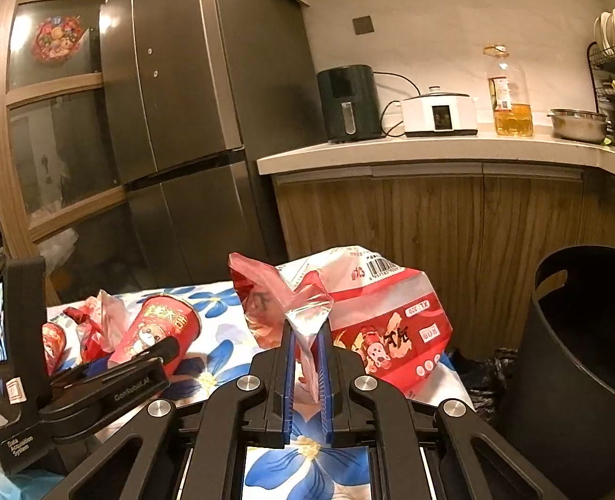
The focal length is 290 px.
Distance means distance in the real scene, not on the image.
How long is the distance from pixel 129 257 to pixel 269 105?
97.8cm

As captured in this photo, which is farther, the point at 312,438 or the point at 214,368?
the point at 214,368

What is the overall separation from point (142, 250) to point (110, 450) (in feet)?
4.419

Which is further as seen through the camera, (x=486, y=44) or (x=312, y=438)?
(x=486, y=44)

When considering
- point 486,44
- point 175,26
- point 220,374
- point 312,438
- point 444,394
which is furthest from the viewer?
point 486,44

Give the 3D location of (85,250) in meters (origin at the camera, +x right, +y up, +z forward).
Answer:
(-1.000, 0.005, 1.014)

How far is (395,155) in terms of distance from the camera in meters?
0.664

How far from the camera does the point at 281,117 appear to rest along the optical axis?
947mm

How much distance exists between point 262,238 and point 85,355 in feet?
2.256

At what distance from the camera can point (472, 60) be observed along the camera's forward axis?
0.845 meters

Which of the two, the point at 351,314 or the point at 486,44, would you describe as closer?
the point at 351,314

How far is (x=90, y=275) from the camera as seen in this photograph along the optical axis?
104.0 cm

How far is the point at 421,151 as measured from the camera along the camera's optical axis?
2.066 feet

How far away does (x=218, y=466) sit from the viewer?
4.7 cm

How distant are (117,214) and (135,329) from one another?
1239mm

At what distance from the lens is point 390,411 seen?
0.216ft

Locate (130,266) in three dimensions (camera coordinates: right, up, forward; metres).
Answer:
(-0.878, -0.075, 1.236)

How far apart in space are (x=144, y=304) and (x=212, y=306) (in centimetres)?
14.0

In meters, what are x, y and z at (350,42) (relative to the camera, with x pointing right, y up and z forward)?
(0.194, 0.931, 1.039)

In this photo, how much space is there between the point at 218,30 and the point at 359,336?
90.5 cm

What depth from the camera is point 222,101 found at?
2.321ft

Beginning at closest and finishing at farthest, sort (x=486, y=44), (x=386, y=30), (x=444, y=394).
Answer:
1. (x=444, y=394)
2. (x=486, y=44)
3. (x=386, y=30)

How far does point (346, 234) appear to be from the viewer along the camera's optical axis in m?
0.835
